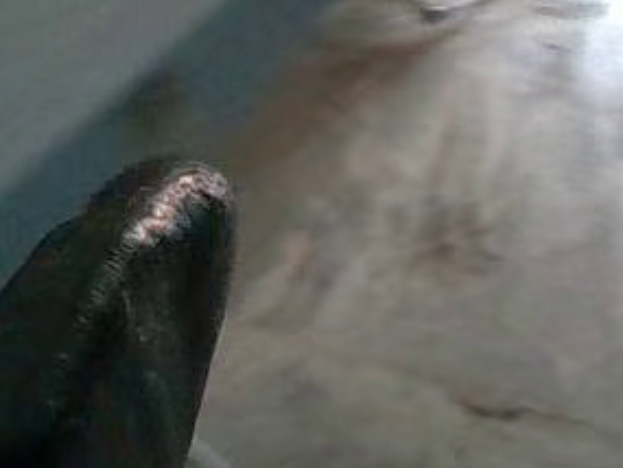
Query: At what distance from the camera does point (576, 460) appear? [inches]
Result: 38.3 in
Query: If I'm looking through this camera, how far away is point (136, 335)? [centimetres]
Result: 7.6 cm
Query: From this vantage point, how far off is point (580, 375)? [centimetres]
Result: 105.7 cm
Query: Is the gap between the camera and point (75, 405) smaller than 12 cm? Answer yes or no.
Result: Yes
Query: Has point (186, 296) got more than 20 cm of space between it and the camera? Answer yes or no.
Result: No
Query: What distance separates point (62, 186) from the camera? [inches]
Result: 10.4 in
